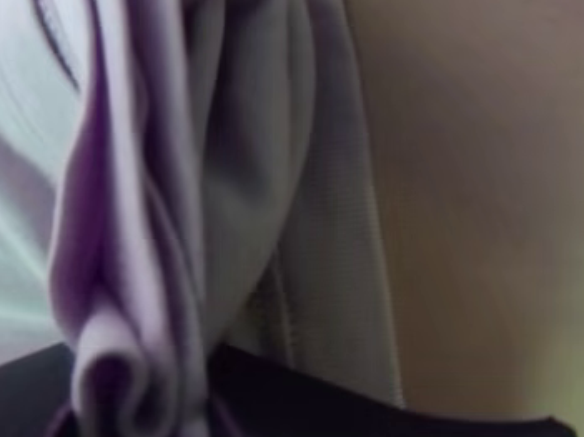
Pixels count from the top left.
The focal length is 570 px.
The 3D distance between the spot at (230, 47) and the spot at (173, 97) comes to 0.7 inches.
The spot at (37, 396) appears at a camera distance of 2.4 inches.
distance from the spot at (333, 75) to the spot at (388, 20) is roughly 0.6 inches
In camera coordinates, the spot at (55, 42) has a depth of 3.5 inches.
